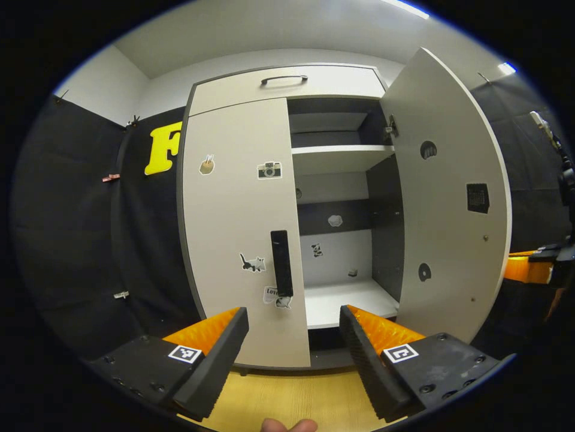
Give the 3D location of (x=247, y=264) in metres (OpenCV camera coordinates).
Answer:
(-0.086, 0.115, 0.393)

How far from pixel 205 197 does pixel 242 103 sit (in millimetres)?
271

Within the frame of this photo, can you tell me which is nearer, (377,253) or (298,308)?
(298,308)

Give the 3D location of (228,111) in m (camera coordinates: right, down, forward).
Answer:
(-0.145, -0.284, 0.391)

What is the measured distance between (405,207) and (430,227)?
0.104 metres

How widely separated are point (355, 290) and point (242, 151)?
58.8 centimetres

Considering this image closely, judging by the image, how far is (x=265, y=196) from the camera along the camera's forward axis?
0.386 metres

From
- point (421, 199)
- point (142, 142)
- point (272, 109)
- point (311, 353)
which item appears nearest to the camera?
point (421, 199)

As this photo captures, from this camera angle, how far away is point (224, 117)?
1.284 feet

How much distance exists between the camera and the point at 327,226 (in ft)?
2.228

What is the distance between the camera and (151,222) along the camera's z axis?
0.787m

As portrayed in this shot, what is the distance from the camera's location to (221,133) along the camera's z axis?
0.392 meters

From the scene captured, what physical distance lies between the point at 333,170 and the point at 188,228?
18.94 inches

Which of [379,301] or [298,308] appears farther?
[379,301]

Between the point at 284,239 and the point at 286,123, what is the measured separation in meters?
0.280

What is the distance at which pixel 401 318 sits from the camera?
1.152 ft

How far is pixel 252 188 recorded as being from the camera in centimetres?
38.8

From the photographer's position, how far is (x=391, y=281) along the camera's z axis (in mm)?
486

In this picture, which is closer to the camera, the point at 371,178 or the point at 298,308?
the point at 298,308

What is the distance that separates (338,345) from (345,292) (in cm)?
24.4

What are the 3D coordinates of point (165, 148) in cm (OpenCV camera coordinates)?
(-62.1, -38.8, 78.5)

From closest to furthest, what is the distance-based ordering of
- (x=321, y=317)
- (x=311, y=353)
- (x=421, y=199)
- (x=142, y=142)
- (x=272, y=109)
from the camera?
(x=421, y=199) → (x=272, y=109) → (x=321, y=317) → (x=311, y=353) → (x=142, y=142)

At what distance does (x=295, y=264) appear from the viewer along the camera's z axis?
15.03 inches
